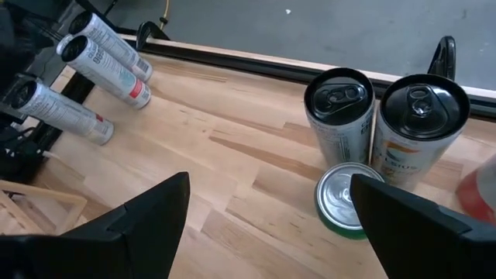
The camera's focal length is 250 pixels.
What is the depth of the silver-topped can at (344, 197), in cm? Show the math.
Physical size ≈ 5.7 cm
Opposite edges: (334, 230), (356, 162)
Size in pixels = sqrt((356 - 334)^2 + (230 - 162)^2) = 71 px
Distance from the camera = focal length * physical size / size in pixels = 250 * 5.7 / 71 = 20.1 cm
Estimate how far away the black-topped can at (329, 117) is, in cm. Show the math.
Physical size ≈ 5.0 cm
Opposite edges: (307, 117), (371, 117)
Size in pixels = 371 - 307 = 64 px
Distance from the camera = focal length * physical size / size in pixels = 250 * 5.0 / 64 = 19.5 cm
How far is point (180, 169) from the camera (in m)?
0.426
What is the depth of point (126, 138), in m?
0.507
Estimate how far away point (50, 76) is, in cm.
249.7
